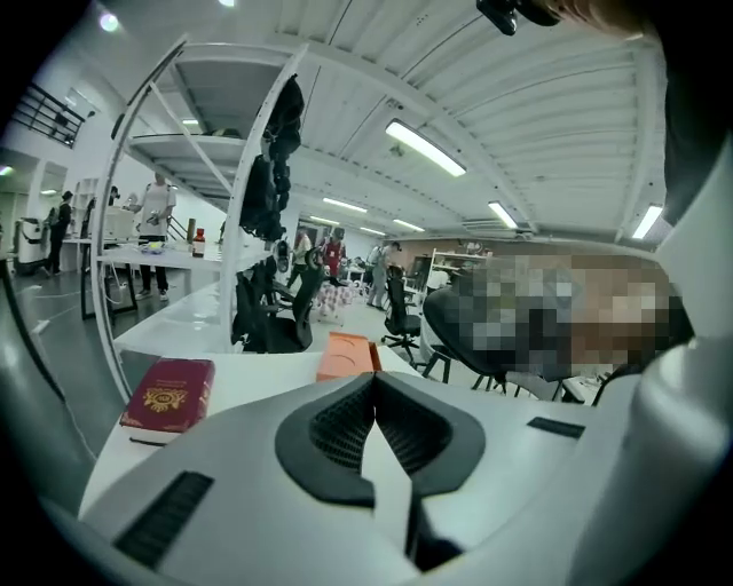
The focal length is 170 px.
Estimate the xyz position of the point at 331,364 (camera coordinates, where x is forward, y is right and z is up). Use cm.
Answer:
(42.1, -9.6, -19.2)

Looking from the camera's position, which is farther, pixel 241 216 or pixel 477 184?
pixel 477 184

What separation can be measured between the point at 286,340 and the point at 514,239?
5271mm

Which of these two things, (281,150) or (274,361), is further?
(281,150)

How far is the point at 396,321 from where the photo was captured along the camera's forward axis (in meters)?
2.052

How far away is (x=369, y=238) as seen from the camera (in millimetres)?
5215

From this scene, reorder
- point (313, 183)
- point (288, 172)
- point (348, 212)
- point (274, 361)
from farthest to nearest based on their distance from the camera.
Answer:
point (348, 212), point (313, 183), point (288, 172), point (274, 361)

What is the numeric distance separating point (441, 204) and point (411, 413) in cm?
477.1

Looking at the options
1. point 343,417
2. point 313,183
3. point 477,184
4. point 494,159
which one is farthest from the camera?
point 313,183

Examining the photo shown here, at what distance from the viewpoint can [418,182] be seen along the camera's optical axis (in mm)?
3137

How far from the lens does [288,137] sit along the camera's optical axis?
0.679 meters

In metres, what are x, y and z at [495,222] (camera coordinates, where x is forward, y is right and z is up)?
(3.644, 3.210, 1.730)

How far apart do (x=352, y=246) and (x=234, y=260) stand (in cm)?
487.0

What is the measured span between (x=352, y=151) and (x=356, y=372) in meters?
3.288

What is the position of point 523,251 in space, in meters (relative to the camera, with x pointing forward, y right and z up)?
(3.405, 3.876, 0.986)

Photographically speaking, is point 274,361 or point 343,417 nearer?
point 343,417

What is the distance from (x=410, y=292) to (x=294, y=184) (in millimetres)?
4360

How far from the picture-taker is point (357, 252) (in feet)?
17.233

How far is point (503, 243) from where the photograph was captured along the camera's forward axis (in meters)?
3.785

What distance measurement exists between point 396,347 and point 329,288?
1315mm

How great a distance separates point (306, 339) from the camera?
4.132 ft

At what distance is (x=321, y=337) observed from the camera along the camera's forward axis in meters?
2.308

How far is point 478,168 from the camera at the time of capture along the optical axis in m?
2.087
